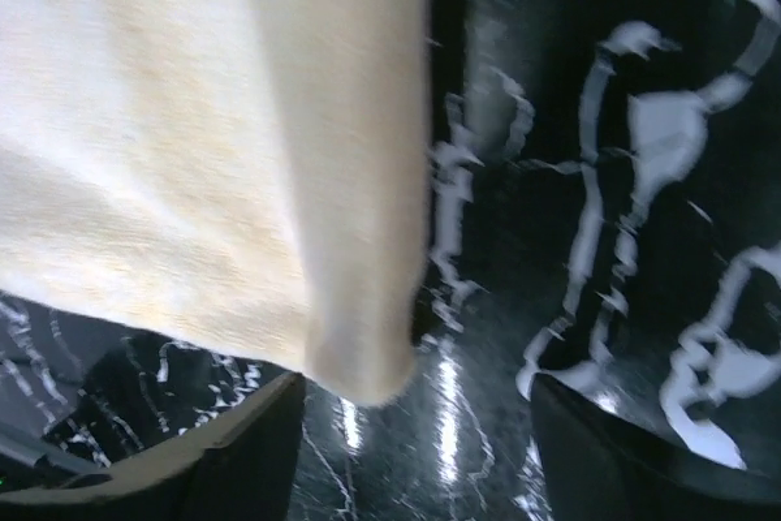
Hey, is the towel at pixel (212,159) within 100 millimeters of your fingertips right now? Reply YES or NO.
YES
